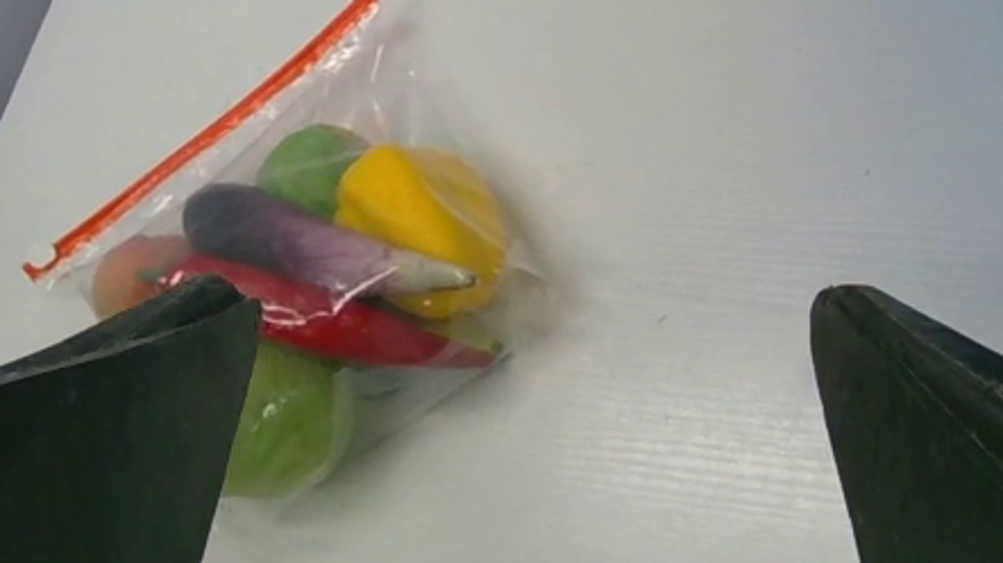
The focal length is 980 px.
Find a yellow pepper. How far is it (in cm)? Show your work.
Position in the image: (416, 203)
Edges: (373, 148), (481, 305)
Size in the image = sqrt((481 - 373)**2 + (305 - 148)**2) = 191 px
Physical size ~ 9.8 cm
Distance from the camera = focal length * physical size / size in the image = 980 * 9.8 / 191 = 50.3 cm
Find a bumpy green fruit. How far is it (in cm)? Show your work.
Position in the image: (296, 418)
Edges: (279, 493), (313, 356)
Size in the image = sqrt((313 - 279)**2 + (493 - 356)**2) = 141 px
Physical size ~ 7.1 cm
Distance from the camera = focal length * physical size / size in the image = 980 * 7.1 / 141 = 49.3 cm
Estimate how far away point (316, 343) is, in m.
0.45
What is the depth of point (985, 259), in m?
0.41
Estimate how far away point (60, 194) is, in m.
0.73
